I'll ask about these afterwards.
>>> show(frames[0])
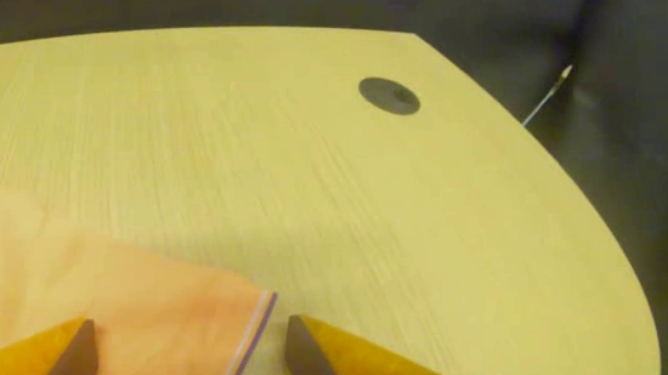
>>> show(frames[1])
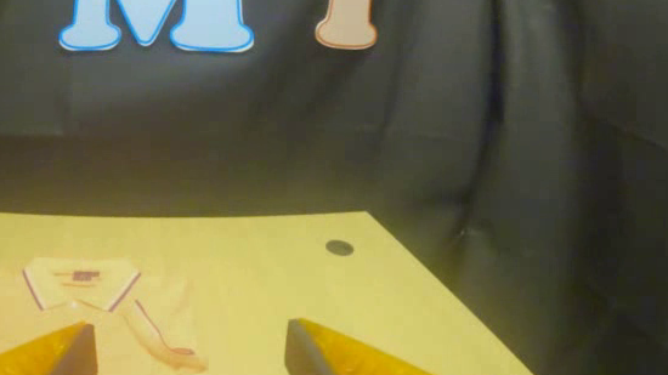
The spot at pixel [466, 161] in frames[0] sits 10 in from the camera.
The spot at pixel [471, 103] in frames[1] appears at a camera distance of 34 in.
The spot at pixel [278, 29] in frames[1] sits 25 in from the camera.
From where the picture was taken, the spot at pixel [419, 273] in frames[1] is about 26 in away.
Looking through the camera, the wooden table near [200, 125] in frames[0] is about 8 in away.
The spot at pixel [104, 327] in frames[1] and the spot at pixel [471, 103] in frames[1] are 34 in apart.
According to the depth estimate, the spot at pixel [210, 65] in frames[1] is 24 in from the camera.
